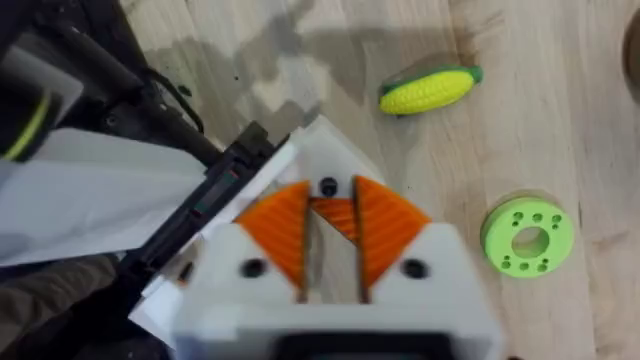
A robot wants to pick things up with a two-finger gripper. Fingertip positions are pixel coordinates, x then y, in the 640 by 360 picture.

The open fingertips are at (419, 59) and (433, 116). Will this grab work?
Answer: Yes

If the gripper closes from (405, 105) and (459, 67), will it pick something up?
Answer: No

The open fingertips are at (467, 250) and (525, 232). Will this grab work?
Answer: Yes

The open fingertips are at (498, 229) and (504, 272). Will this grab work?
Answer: No

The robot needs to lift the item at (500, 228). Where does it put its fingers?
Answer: [[482, 266], [521, 234]]

